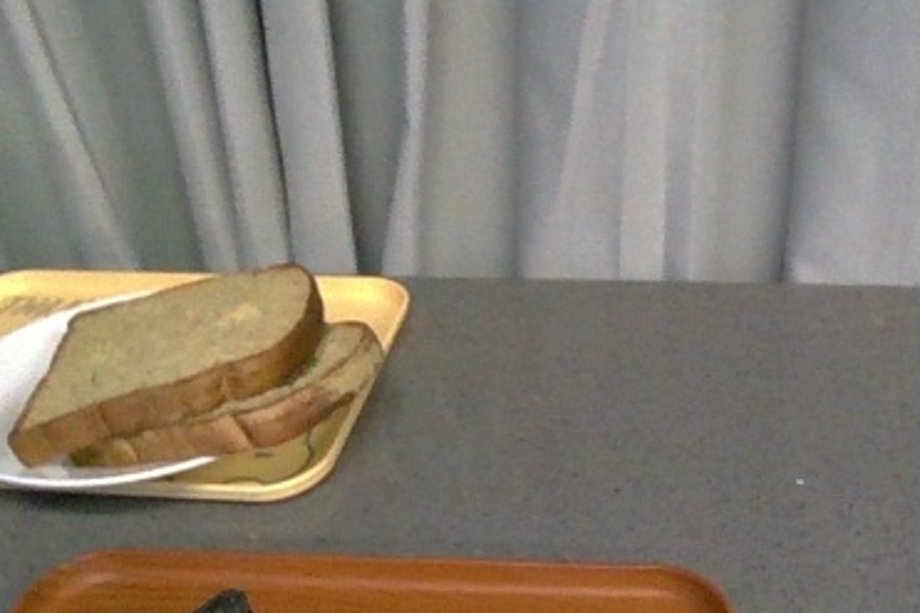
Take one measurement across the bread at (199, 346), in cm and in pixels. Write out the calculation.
Real size ~ 14.9 cm
Edges: (27, 398), (321, 310)
Size in pixels = sqrt((321 - 27)**2 + (398 - 310)**2) = 307 px
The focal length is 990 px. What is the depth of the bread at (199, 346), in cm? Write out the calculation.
Depth = focal length * real size / size in pixels = 990 * 14.9 / 307 = 48.0 cm
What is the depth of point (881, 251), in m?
0.646
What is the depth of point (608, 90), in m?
0.601
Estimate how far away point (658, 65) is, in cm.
59.5
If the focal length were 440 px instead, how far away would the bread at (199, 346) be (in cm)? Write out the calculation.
Depth = focal length * real size / size in pixels = 440 * 14.9 / 307 = 21.4 cm
